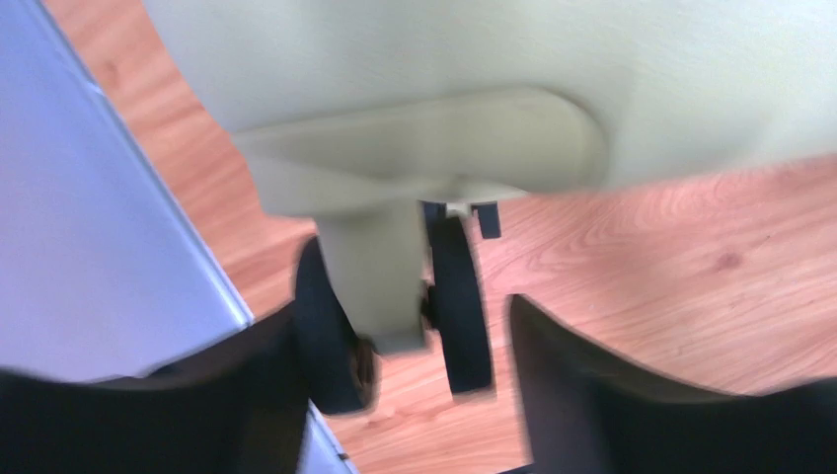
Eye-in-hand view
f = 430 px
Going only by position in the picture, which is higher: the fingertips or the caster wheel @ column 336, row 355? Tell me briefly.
The fingertips are higher in the picture.
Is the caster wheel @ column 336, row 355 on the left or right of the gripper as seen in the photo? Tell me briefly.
Measured against the claw, the caster wheel @ column 336, row 355 lies left.
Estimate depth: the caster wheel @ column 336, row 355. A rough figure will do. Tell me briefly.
The distance from the camera to the caster wheel @ column 336, row 355 is 0.10 m.
